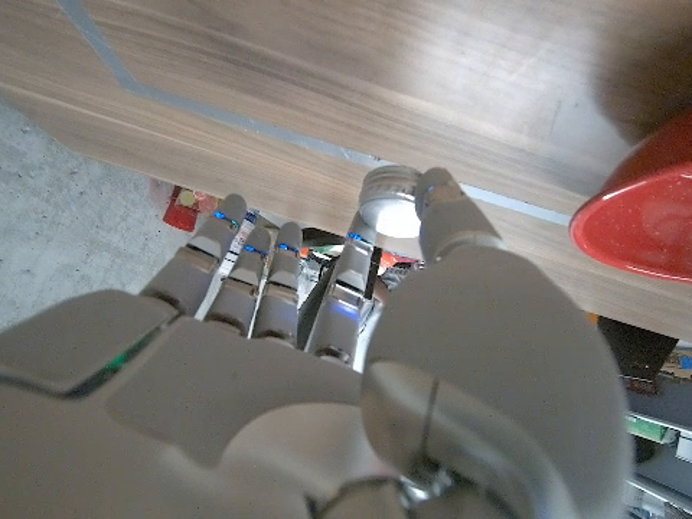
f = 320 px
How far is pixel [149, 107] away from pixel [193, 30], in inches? 5.6 inches
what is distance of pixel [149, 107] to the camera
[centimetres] 30.9 centimetres
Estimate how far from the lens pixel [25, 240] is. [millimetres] 466 millimetres
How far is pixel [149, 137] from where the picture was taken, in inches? 14.7 inches
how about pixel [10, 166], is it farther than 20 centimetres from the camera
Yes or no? yes
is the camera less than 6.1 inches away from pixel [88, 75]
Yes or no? no
